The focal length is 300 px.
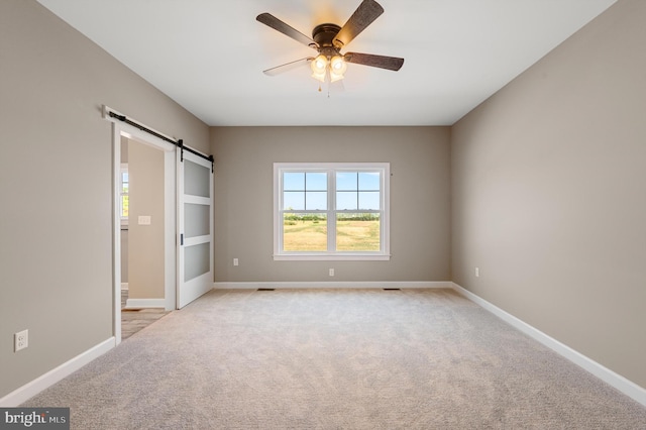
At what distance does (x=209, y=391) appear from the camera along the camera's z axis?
209 centimetres

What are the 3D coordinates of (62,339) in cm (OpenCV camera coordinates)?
(-195, 93, 228)

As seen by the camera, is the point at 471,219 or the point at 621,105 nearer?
the point at 621,105

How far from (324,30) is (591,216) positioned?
2.51 metres

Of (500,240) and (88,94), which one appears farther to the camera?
(500,240)

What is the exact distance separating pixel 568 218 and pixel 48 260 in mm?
4084

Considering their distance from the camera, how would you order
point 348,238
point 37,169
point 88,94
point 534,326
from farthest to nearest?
point 348,238
point 534,326
point 88,94
point 37,169

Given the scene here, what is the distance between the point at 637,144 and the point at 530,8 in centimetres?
120

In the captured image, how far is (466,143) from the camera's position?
4.54 m

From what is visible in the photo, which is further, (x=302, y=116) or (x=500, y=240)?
(x=302, y=116)

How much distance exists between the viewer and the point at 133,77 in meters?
3.14

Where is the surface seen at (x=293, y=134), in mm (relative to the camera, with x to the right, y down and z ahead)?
(-501, -1349, 5113)

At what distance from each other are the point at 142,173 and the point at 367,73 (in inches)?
127

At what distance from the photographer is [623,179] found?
2.10 m

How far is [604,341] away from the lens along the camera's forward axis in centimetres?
225

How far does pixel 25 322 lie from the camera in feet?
6.58

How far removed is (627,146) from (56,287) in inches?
164

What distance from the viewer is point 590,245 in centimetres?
236

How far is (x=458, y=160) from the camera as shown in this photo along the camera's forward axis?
4.82 m

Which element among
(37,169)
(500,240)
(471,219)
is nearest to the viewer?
(37,169)

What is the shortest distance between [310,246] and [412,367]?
9.94 feet

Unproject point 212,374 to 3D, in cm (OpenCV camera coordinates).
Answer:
(-84, 121, 231)

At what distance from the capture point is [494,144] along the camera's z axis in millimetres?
3797
